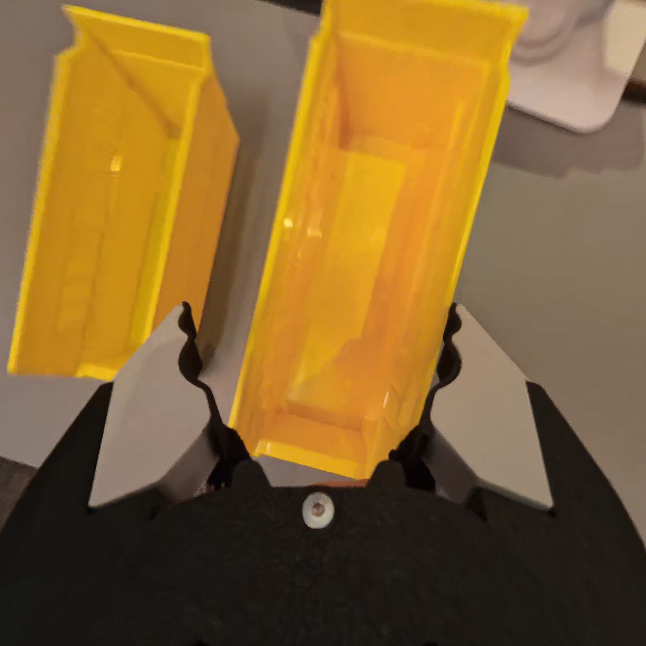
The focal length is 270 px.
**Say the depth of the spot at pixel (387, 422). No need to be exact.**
Maybe 19 cm.

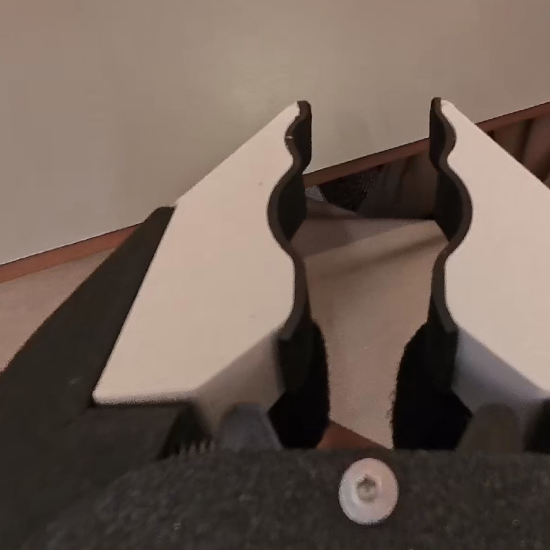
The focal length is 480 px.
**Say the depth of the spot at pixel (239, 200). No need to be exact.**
Maybe 10 cm.

